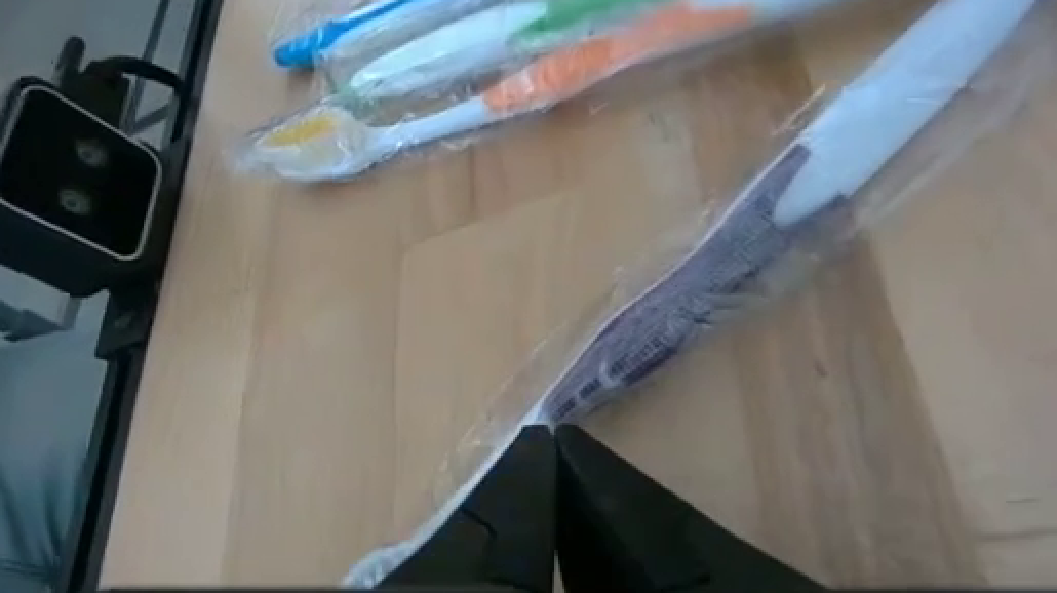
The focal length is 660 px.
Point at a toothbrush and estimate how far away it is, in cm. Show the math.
Location: (887, 105)
Endpoints: (772, 165), (827, 221)
Size in pixels = √((827 − 772)² + (221 − 165)²) = 78 px
Real size ≈ 1.3 cm
Distance = focal length × real size ÷ size in pixels = 660 × 1.3 ÷ 78 = 11.0 cm
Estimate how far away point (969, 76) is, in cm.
10.8
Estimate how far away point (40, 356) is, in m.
0.63
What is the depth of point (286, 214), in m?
0.19
